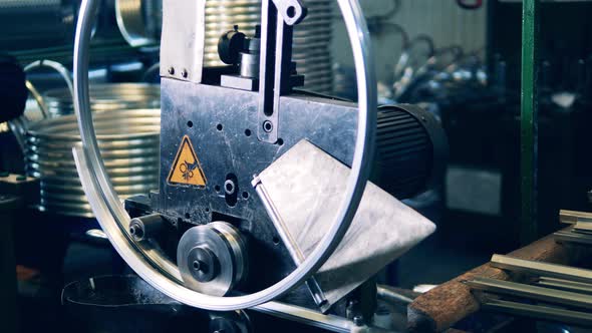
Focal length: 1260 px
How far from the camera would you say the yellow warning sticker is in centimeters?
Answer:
about 279cm
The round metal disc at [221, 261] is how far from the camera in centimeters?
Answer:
about 268cm
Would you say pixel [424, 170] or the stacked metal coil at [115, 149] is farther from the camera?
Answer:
the stacked metal coil at [115, 149]
